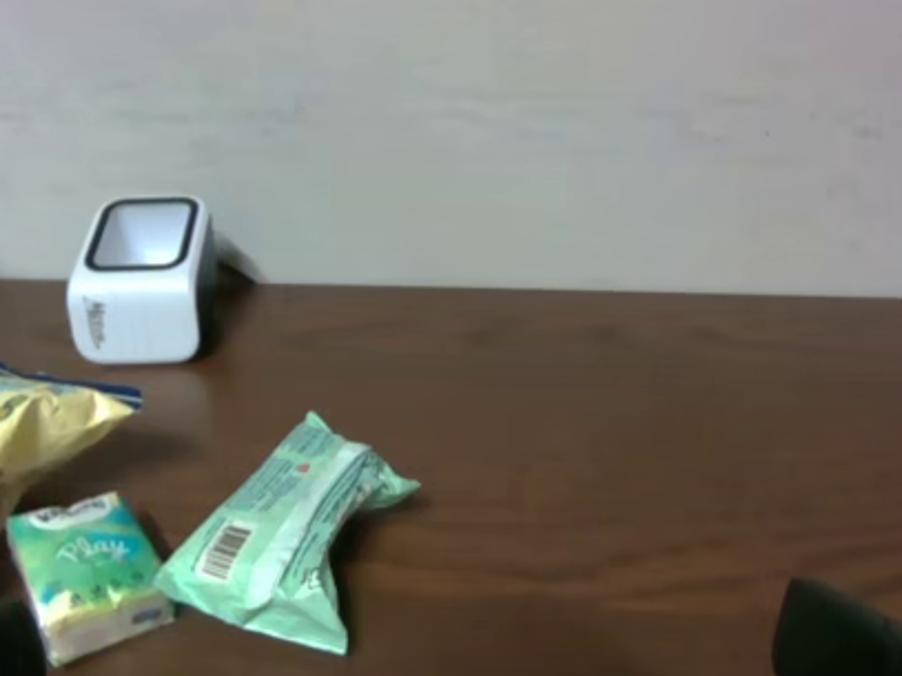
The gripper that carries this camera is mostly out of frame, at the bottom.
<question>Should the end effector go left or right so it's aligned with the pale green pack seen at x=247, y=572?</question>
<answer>left</answer>
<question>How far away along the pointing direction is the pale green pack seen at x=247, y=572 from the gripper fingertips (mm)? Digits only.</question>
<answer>163</answer>
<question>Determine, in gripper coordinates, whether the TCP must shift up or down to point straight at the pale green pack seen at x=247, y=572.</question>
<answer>down</answer>
